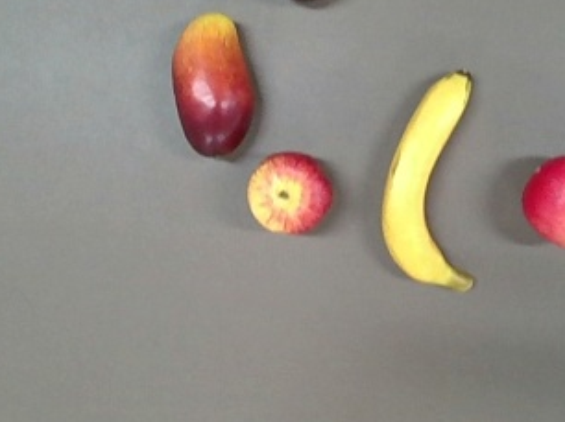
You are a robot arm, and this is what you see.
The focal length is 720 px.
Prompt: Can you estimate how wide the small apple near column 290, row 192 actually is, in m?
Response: 0.071

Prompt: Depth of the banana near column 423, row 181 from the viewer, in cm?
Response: 61.0

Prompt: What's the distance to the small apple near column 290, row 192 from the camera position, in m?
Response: 0.591

